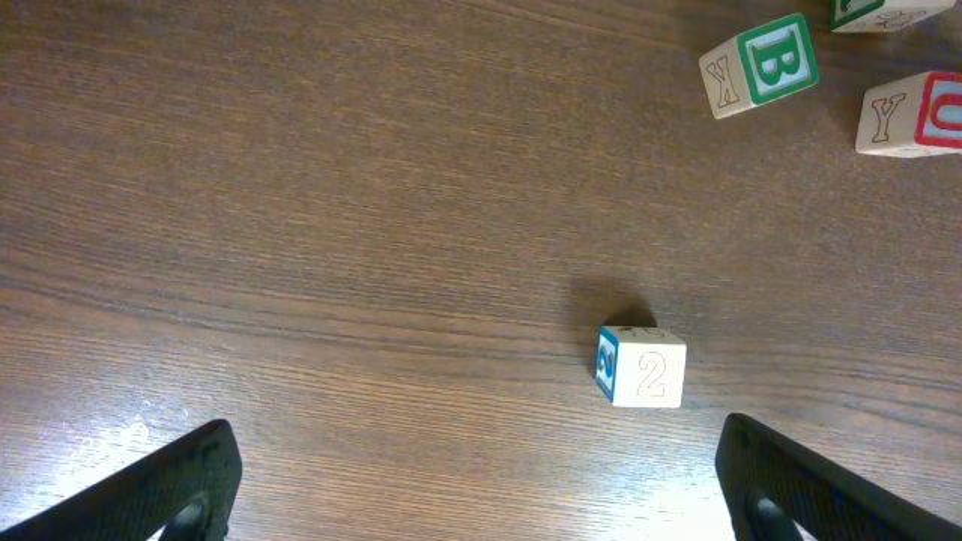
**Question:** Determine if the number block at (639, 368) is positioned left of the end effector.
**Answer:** Nope

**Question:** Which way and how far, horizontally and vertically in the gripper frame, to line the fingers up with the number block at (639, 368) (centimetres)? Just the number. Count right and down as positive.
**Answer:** (6.9, 5.9)

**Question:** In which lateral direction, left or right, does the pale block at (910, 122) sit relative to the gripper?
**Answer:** right

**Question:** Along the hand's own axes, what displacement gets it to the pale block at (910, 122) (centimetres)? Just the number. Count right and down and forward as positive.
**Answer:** (18.4, -3.9, 14.4)

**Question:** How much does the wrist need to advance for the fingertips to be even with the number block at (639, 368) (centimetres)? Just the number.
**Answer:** 10.1

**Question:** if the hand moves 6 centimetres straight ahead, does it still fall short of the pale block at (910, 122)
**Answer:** Yep

